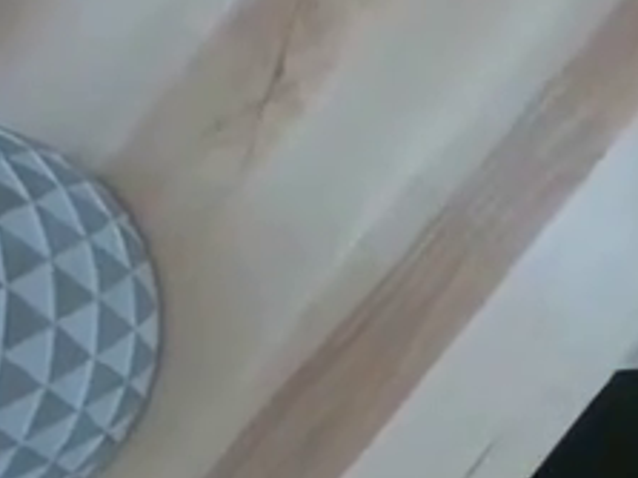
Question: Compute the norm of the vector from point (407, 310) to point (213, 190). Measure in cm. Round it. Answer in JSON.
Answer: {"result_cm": 8}

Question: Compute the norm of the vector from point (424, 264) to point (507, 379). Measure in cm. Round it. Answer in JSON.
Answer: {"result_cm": 4}

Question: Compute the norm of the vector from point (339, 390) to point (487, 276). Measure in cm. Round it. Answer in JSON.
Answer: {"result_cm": 6}

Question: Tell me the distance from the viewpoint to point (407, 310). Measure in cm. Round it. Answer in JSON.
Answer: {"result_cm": 29}

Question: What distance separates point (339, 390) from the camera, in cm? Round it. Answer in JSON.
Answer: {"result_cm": 30}

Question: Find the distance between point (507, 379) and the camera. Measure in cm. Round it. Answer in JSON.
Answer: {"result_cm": 28}

